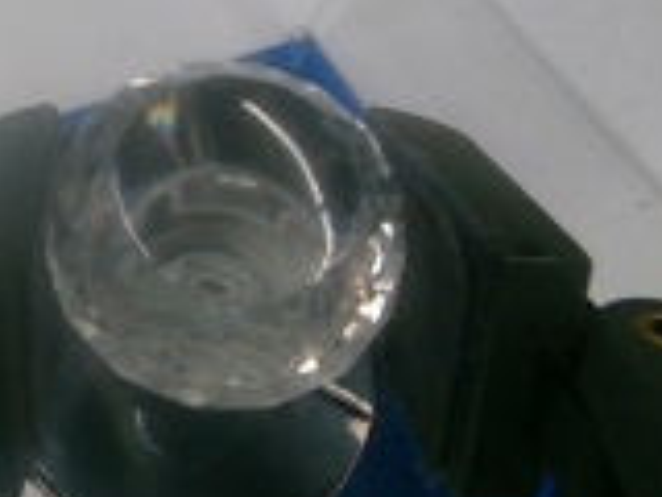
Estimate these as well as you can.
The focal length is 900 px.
[request] What depth does the camera see point 602,345 at?
1. 13.6 cm 2. 42.4 cm 3. 7.7 cm 4. 24.1 cm
[reply] 3.
[request] From this vantage point, how far off is point 639,229?
1. 57.1 cm 2. 26.7 cm
[reply] 2.
[request] What distance separates point 341,31 from the camera?
1. 16.5 cm 2. 28.0 cm
[reply] 2.
[request] is the camera less than 20 cm away from point 597,163
1. Yes 2. No
[reply] 2.
[request] Assess if point 453,205 is at a larger distance from the camera than point 519,134.
1. No 2. Yes
[reply] 1.
[request] Tell me how far it is between point 453,205 and point 341,31.
1. 28.7 cm 2. 41.0 cm 3. 20.1 cm 4. 14.0 cm
[reply] 3.
